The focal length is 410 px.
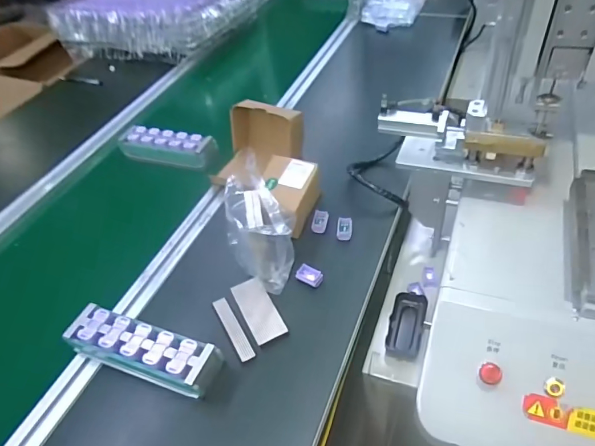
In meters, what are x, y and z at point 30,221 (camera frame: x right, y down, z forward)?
(-0.500, 0.002, 0.815)

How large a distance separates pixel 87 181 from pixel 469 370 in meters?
0.838

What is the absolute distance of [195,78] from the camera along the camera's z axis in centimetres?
115.2

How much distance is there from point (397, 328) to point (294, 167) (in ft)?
1.004

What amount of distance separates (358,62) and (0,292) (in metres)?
1.010

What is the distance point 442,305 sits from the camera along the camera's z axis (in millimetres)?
487

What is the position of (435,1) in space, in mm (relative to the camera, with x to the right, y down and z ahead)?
(400, -624, 1237)

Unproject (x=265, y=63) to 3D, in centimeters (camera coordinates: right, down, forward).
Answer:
(-9.9, -52.1, 144.4)

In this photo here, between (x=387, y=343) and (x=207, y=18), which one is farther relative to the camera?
(x=207, y=18)

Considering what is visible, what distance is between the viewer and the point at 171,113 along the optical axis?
1111 mm

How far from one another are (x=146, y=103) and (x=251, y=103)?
1.224 ft

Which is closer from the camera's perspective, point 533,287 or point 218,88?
point 533,287

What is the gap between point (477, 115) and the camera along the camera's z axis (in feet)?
1.771

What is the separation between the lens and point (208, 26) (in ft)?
3.710

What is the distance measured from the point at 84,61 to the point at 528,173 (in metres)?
1.175

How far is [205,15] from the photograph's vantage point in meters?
1.116

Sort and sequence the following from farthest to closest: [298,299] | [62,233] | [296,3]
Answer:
[296,3], [62,233], [298,299]

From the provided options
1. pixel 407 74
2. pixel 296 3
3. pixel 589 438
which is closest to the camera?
pixel 589 438

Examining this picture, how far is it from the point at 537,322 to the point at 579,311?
0.161 feet

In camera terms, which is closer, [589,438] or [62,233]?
[589,438]

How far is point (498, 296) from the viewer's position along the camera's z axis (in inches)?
19.10

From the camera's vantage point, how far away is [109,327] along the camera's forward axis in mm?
522

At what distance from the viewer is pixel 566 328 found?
1.454 ft
